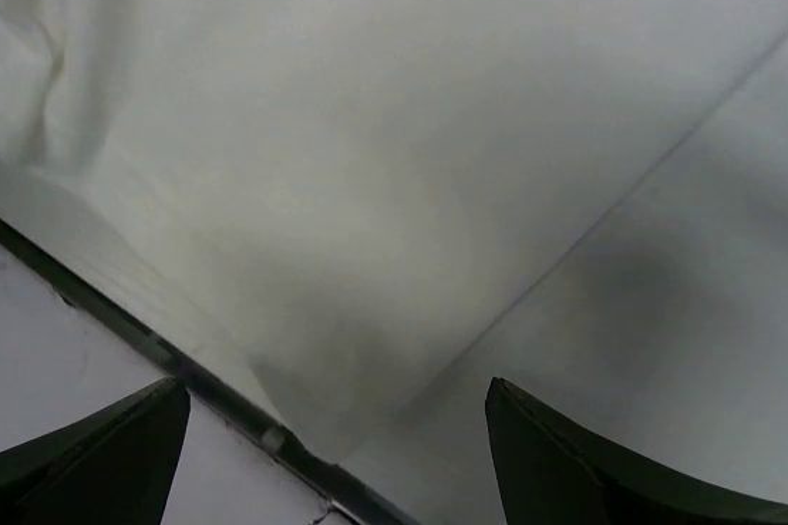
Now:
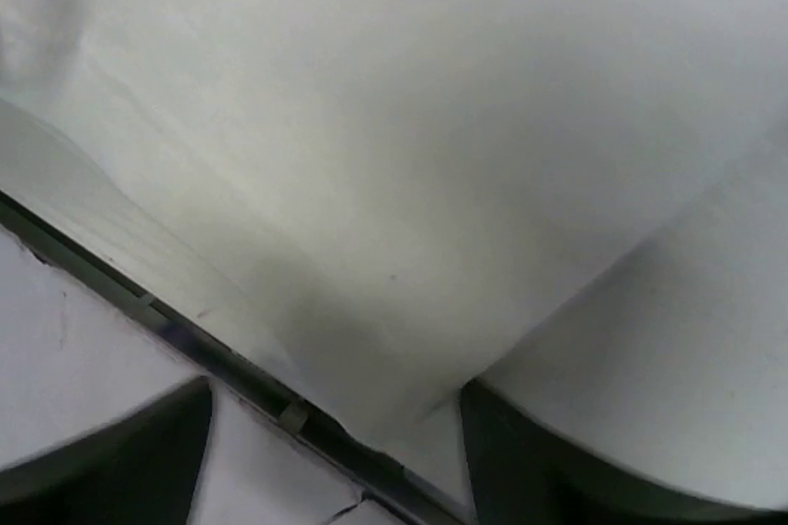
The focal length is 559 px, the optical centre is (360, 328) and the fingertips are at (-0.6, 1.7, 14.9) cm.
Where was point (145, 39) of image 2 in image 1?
[154, 139]
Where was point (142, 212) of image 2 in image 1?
[148, 266]
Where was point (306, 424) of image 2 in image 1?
[282, 446]
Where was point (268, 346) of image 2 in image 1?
[242, 371]
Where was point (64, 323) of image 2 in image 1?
[85, 356]
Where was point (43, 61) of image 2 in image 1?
[77, 155]
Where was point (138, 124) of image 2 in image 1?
[148, 200]
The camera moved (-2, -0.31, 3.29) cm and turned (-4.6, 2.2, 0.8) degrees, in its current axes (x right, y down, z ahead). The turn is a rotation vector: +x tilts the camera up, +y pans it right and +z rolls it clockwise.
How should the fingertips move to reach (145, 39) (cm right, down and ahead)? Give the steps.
Match in image 1: (154, 139)
Lens distortion: small
With the camera's turn undone = (154, 139) rotated by (4.6, -2.2, -0.8) degrees = (119, 87)
Shift in y = 87 - 39 = 48 px
Pixels from centre = 87 - 328 = -241 px
Depth = (focal length × move down - pixels from centre × move ahead) / shift = (559 × (-0.31) - (-241) × 3.29) / 48 = (-173.29 - (-792.89)) / 48 = 619.6 / 48 = 12.9 cm
Right of the camera = (x - centre x) × depth / focal length = (145 - 360) × 12.9 / 559 = -5.0 cm
Down from the camera = (y - centre y) × depth / focal length = (39 - 328) × 12.9 / 559 = -6.7 cm
Offset = (right, down, depth) - fingertips = (-5.0, -6.7, 12.9) - (-0.6, 1.7, 14.9) = (-4.4, -8.4, -2.0) cm
Between the fingers? no
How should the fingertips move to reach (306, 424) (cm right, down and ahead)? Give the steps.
Match in image 1: (282, 446)
Lens distortion: small
With the camera's turn undone = (282, 446) rotated by (4.6, -2.2, -0.8) degrees = (263, 402)
Shift in x = 263 - 306 = -43 px
Pixels from centre = 263 - 360 = -97 px
Depth = (focal length × move right - pixels from centre × move ahead) / shift = (559 × (-2) - (-97) × 3.29) / (-43) = (-1118 - (-319.13)) / (-43) = -798.87 / (-43) = 18.6 cm
Right of the camera = (x - centre x) × depth / focal length = (306 - 360) × 18.6 / 559 = -1.8 cm
Down from the camera = (y - centre y) × depth / focal length = (424 - 328) × 18.6 / 559 = 3.2 cm
Offset = (right, down, depth) - fingertips = (-1.8, 3.2, 18.6) - (-0.6, 1.7, 14.9) = (-1.2, 1.5, 3.7) cm
Between the fingers? no
